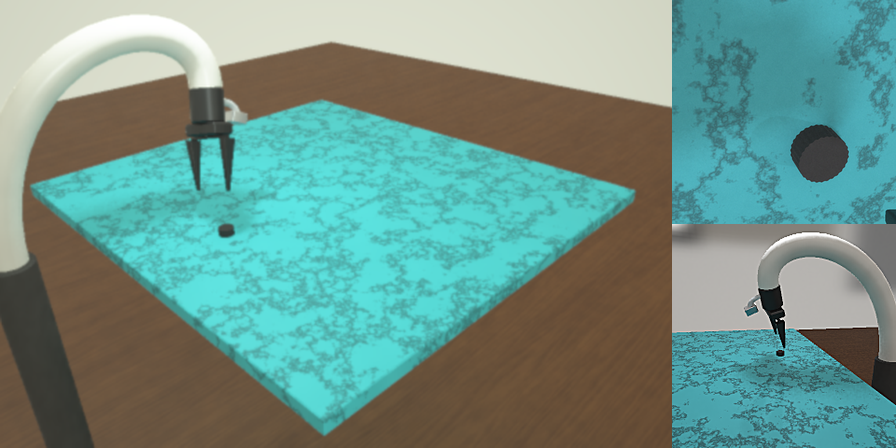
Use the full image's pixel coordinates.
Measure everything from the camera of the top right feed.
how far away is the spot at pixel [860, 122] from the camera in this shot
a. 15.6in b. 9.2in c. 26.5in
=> b
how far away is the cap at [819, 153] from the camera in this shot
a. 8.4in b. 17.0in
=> a
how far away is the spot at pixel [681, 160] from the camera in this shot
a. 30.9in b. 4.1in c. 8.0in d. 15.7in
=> c
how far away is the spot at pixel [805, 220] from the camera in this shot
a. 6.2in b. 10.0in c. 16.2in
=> b
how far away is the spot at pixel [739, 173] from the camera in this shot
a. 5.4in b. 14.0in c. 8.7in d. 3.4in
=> c
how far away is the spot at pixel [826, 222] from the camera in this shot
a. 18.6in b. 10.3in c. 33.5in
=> b
